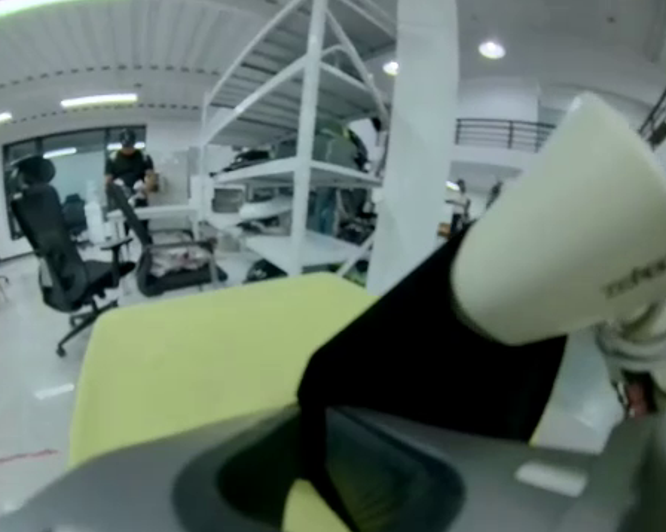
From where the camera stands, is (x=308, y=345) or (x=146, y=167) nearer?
(x=308, y=345)

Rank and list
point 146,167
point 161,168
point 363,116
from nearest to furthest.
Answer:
point 363,116
point 146,167
point 161,168

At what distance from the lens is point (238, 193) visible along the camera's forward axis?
488.8 centimetres

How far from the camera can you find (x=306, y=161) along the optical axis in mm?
805

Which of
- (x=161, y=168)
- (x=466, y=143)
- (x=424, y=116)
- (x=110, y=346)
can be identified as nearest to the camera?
(x=110, y=346)

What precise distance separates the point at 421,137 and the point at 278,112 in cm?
91.6

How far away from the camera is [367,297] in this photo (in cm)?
56.6

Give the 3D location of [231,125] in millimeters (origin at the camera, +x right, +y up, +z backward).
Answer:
(-738, 1088, -1486)

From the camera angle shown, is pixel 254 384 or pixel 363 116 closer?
pixel 254 384

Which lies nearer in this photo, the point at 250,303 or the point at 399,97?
the point at 250,303

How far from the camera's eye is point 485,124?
5036 mm

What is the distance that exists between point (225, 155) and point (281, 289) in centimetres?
501.0

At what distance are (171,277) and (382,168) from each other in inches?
49.51

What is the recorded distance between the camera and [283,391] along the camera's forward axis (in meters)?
0.259

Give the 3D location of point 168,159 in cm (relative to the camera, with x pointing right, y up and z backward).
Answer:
(-336.6, 236.4, -387.4)

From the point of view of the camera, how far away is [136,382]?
20.7cm

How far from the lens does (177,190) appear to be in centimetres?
417.5

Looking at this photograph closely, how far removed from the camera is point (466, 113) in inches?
208.84

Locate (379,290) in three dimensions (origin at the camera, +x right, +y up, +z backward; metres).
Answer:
(0.247, -0.126, -1.164)

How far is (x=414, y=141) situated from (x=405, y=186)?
0.202 meters

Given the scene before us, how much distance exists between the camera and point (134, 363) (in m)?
0.236

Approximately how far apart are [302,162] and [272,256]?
459mm

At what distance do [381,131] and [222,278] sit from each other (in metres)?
1.258
